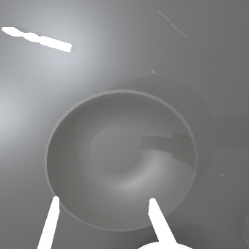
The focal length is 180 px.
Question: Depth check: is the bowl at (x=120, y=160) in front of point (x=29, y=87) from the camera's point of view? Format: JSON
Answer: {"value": false}

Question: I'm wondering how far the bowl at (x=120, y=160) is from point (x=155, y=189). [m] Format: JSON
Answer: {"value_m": 0.055}

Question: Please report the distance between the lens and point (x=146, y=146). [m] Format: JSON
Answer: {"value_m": 0.243}

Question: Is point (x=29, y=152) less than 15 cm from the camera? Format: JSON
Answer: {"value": false}

